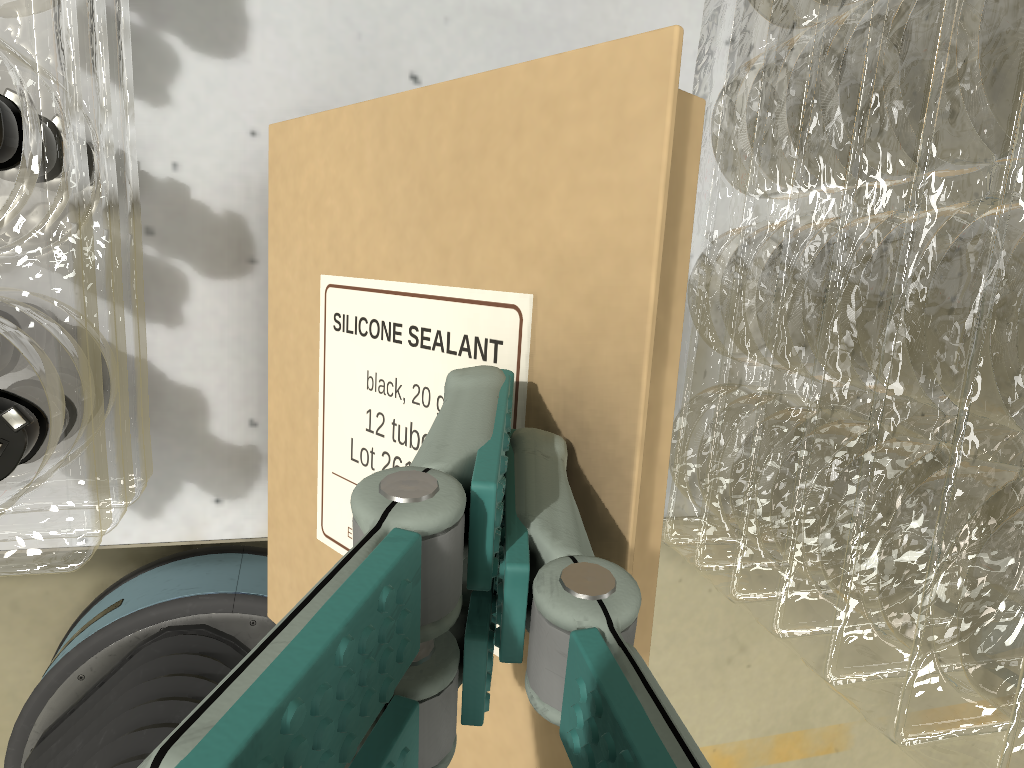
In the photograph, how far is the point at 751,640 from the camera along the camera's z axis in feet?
5.04

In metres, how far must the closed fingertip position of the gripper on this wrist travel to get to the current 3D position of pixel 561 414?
0.02

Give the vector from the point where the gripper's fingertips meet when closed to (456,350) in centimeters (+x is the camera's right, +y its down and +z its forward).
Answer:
(-1.2, -3.1, 3.5)

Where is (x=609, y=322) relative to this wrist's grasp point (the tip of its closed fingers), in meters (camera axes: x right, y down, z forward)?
(0.021, -0.035, 0.001)

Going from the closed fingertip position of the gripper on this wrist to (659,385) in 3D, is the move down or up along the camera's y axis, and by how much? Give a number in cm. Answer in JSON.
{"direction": "up", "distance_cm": 2.3}

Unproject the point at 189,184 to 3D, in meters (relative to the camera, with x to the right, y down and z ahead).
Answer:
(-0.168, -0.104, 0.356)

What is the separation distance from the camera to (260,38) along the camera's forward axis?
35.4cm

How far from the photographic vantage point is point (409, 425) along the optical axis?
0.18 metres

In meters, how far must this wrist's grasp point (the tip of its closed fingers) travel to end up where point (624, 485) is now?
0.02

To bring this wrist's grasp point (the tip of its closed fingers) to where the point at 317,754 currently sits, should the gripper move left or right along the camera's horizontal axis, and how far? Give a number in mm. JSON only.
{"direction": "left", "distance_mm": 16}

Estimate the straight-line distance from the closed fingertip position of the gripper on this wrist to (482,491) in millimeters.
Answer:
39

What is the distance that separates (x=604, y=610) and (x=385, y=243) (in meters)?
0.13

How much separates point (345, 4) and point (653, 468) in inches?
13.10

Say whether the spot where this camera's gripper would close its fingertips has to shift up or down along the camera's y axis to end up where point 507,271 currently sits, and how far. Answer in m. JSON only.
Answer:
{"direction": "up", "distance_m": 0.048}

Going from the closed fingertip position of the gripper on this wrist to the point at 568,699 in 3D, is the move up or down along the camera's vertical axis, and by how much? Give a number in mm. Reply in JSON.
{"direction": "down", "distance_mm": 18}

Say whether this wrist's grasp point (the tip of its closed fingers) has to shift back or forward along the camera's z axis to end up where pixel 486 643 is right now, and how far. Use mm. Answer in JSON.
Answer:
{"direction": "back", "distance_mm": 28}

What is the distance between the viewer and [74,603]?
1102 millimetres

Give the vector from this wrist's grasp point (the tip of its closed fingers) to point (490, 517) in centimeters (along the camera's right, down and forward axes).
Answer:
(-0.1, -0.4, -3.6)

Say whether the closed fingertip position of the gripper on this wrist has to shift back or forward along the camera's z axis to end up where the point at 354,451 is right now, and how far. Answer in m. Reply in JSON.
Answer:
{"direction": "forward", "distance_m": 0.073}

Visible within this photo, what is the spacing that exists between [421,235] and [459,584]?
105 millimetres
